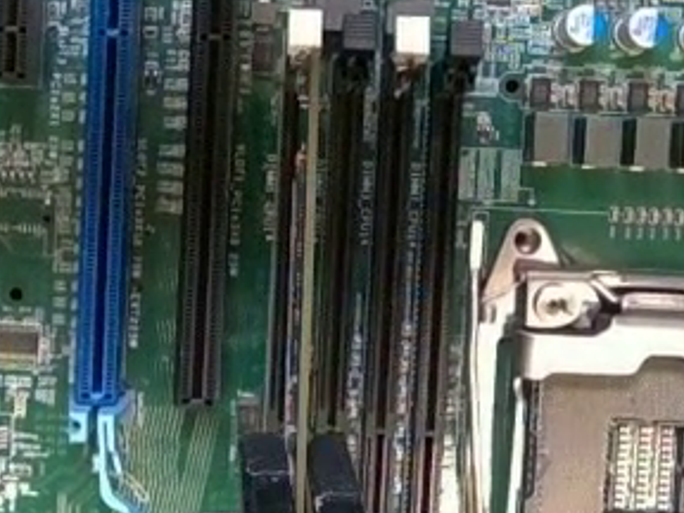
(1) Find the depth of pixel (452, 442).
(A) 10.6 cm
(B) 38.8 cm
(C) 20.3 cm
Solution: C
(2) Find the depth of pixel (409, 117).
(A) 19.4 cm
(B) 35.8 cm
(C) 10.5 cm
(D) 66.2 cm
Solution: A
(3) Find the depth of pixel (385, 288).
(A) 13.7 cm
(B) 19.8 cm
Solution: B
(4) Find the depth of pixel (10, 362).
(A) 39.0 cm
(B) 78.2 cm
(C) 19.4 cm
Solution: C
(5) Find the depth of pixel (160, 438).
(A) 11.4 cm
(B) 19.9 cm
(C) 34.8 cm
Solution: B
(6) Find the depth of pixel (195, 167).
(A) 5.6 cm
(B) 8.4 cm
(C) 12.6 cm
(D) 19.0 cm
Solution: D
